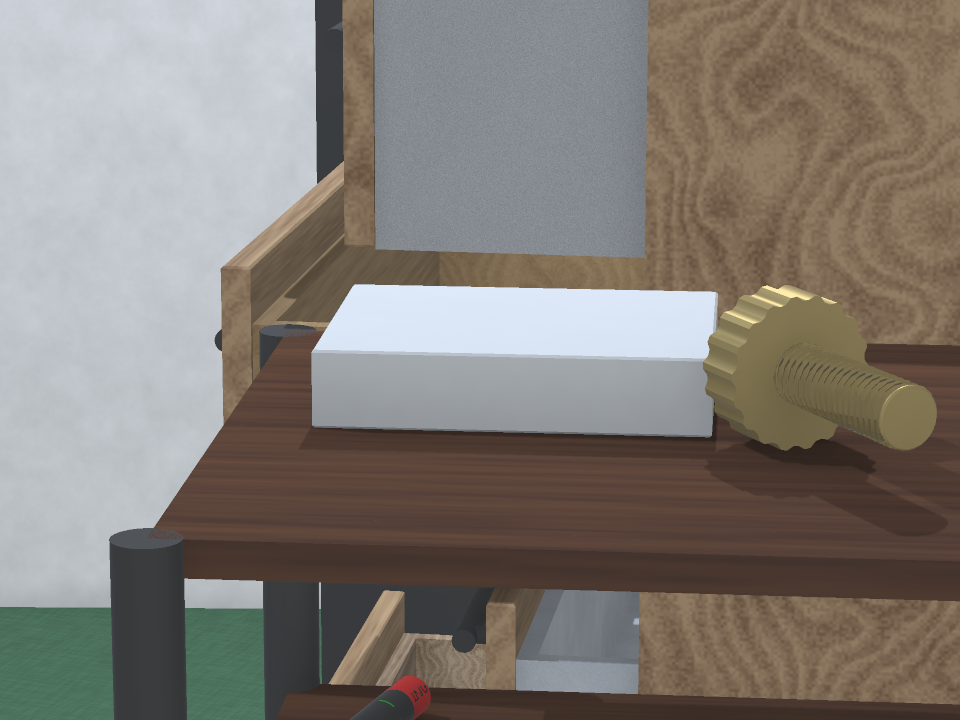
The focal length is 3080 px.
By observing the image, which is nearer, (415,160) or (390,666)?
(415,160)

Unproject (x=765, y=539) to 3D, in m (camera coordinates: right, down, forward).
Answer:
(0.078, 0.049, 0.844)

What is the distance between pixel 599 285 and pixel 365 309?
0.631 metres

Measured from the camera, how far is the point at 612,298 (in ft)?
3.377

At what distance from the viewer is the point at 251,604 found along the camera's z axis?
4482mm

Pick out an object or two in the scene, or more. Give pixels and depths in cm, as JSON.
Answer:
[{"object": "box", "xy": [516, 361], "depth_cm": 94.9}]

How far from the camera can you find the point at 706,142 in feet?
3.851

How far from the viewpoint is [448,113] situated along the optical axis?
1.198 metres

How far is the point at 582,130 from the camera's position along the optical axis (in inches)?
46.91

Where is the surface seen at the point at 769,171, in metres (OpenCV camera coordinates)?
(0.110, -0.072, 1.173)

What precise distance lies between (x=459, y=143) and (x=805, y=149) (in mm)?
135

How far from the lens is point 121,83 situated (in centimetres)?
430.8

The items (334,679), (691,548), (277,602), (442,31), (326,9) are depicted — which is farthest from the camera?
(326,9)

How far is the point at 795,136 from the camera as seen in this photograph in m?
1.168

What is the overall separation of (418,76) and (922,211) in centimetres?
20.1

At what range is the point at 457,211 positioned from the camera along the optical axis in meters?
1.206

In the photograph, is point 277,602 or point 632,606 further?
point 632,606

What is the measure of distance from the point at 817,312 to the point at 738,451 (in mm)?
48
